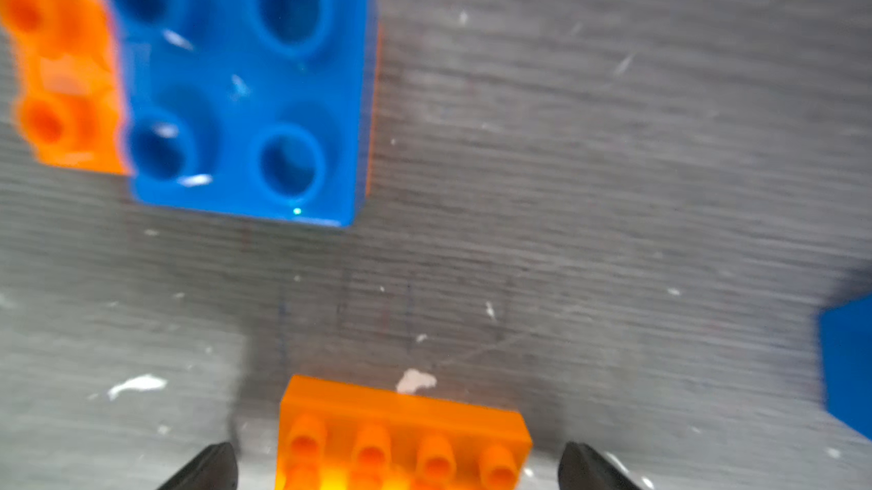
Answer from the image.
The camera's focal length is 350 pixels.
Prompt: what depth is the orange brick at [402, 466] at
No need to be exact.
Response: 86 mm

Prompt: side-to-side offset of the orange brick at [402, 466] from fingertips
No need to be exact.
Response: 3 mm to the left

